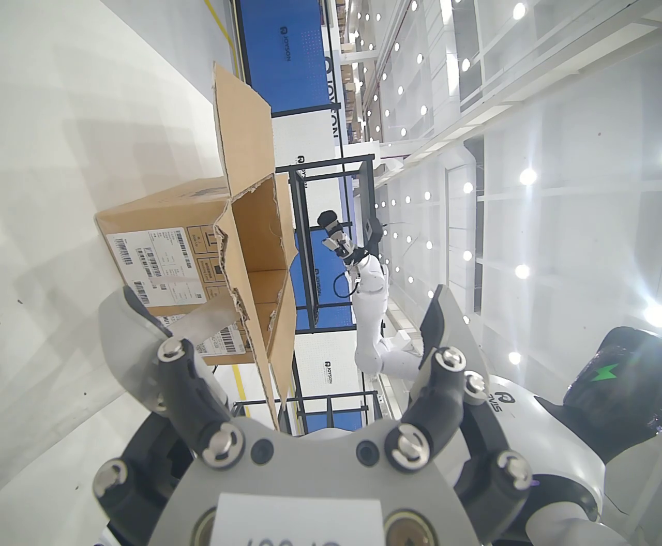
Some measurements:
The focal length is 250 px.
Would you say the spot at pixel (581, 227) or the spot at pixel (522, 253) is farther from the camera?
A) the spot at pixel (581, 227)
B) the spot at pixel (522, 253)

B

Find the distance between the spot at pixel (432, 176) and the camera.
A) 5.7 metres
B) 10.6 metres

A

How far back from the lens is the spot at pixel (553, 145)?
A) 3.4 metres
B) 7.1 metres

A

If I drew a straight line from the spot at pixel (164, 193) to the spot at pixel (522, 253), how long would it be?
A) 5.3 metres
B) 12.0 metres
C) 7.9 metres

A

Camera distance of the spot at pixel (300, 95)?
A) 2.9 metres
B) 5.6 metres
C) 1.5 metres

A

How far is the spot at pixel (193, 103) from where the picture was taken?
A) 1.0 metres
B) 2.1 metres
C) 0.5 metres
D) 4.4 metres

C

